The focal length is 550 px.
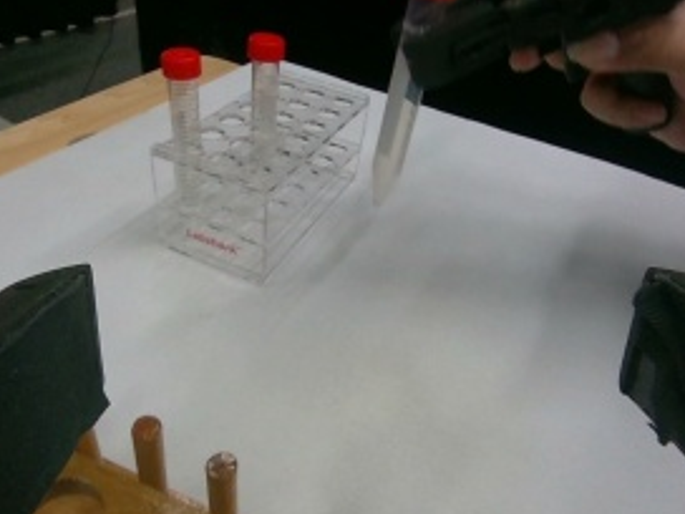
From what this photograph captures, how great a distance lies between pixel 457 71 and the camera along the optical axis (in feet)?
0.81

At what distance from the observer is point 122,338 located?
0.30 metres

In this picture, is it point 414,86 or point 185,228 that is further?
point 185,228

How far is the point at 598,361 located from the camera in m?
0.33

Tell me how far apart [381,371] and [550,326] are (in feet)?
0.39

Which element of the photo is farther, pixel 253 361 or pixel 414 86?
pixel 253 361

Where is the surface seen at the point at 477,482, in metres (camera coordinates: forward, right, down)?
(0.258, 0.063, 0.106)

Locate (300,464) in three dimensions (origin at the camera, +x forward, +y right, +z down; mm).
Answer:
(253, -20, 97)

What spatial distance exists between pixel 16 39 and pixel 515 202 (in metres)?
2.33

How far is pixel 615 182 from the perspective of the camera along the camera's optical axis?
1.657 ft

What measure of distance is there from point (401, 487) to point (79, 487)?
0.15m

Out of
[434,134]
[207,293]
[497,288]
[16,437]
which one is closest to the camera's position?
[16,437]

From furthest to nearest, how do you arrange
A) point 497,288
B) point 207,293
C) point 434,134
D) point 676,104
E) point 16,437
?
point 434,134
point 497,288
point 207,293
point 676,104
point 16,437

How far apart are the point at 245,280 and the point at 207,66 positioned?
0.41 m

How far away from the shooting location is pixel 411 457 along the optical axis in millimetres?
264

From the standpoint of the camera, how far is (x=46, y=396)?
71 millimetres

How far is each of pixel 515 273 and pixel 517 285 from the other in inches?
0.55

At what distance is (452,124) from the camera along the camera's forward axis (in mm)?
563

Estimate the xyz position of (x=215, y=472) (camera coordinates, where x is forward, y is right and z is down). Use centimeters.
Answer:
(16.7, -4.0, 6.7)

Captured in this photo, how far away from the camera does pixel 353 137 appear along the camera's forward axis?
43.9cm

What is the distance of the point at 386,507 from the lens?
24.2 centimetres

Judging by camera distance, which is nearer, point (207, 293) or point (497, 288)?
point (207, 293)

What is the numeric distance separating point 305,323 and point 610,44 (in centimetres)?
20.6
